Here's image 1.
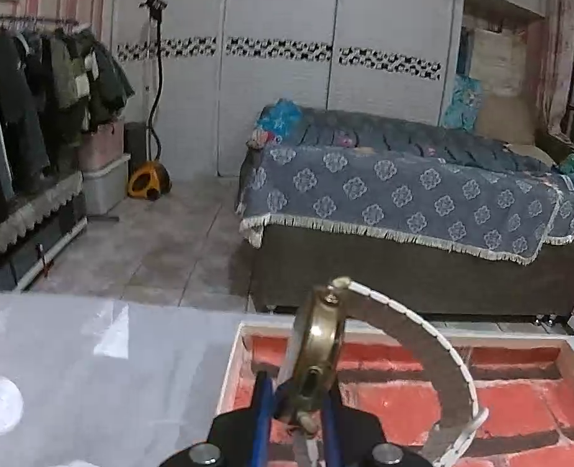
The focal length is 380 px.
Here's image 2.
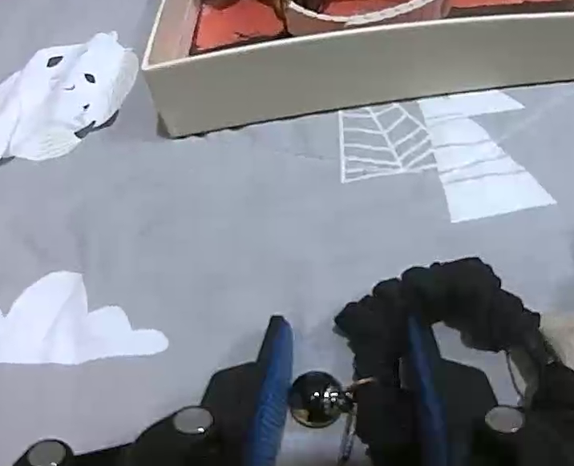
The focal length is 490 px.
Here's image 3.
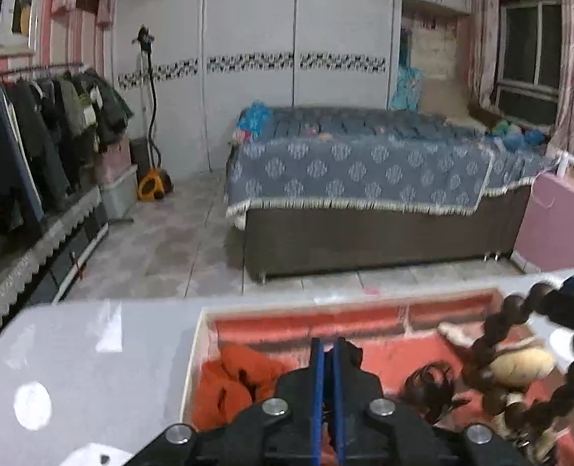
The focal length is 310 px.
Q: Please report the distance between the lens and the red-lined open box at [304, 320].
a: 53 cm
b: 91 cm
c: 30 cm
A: c
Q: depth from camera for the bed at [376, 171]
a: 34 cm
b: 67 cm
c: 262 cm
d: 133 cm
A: d
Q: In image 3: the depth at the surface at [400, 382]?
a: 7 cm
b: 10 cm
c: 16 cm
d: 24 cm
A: d
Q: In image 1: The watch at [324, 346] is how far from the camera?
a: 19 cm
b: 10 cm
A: b
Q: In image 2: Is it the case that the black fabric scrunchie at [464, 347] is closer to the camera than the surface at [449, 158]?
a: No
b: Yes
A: b
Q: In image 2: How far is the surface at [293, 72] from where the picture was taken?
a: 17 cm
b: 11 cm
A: a
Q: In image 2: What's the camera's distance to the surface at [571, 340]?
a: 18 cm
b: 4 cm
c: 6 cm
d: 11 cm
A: d
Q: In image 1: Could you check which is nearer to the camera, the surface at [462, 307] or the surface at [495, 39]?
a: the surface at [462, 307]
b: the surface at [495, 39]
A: a
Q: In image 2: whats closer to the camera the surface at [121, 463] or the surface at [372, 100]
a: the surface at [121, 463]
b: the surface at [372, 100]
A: a
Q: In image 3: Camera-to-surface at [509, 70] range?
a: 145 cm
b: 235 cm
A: b
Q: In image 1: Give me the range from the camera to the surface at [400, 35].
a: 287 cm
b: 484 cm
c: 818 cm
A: a
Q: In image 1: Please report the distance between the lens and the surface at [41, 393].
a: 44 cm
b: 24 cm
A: b
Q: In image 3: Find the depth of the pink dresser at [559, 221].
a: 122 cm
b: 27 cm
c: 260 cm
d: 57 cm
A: a
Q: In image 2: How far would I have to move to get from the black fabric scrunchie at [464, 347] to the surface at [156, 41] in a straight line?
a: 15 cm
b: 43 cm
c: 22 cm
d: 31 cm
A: a
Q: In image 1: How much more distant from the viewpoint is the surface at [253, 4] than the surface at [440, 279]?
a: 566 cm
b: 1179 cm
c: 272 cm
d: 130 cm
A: d
